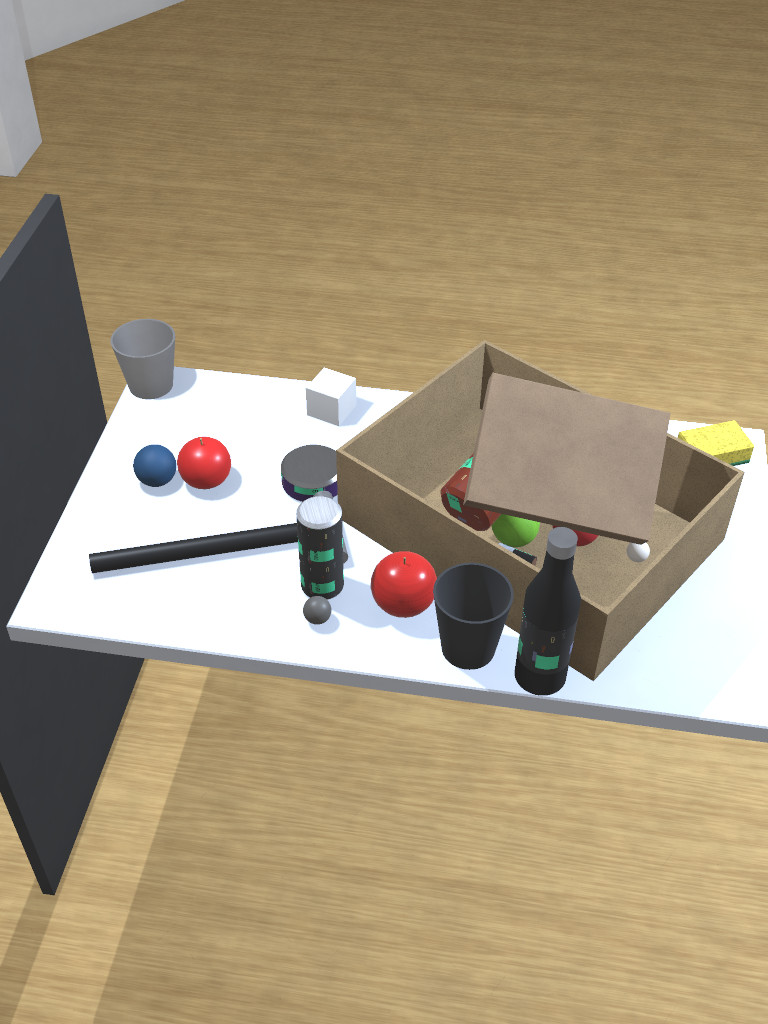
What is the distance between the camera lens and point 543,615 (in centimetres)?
125.8

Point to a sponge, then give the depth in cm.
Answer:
(721, 442), 161.2 cm

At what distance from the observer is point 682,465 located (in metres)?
1.499

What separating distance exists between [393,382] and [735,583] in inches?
58.12

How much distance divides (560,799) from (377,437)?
0.847 m

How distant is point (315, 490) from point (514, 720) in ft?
2.622

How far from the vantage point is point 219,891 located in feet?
6.292

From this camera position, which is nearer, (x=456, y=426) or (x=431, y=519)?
(x=431, y=519)

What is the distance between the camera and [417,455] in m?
1.627

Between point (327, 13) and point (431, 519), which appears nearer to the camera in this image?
point (431, 519)

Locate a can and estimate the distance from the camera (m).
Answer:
(320, 547), 1.380 m

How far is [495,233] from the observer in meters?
3.299

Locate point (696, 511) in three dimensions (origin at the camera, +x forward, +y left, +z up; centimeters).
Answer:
(152.7, -40.3, 0.1)

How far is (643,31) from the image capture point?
4238mm

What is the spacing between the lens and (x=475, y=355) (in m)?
1.618

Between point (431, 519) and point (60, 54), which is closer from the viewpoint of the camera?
point (431, 519)

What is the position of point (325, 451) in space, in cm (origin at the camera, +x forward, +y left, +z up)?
(159.1, 7.9, 8.1)

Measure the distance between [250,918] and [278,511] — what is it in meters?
0.728

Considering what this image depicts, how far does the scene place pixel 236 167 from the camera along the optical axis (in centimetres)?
354.6
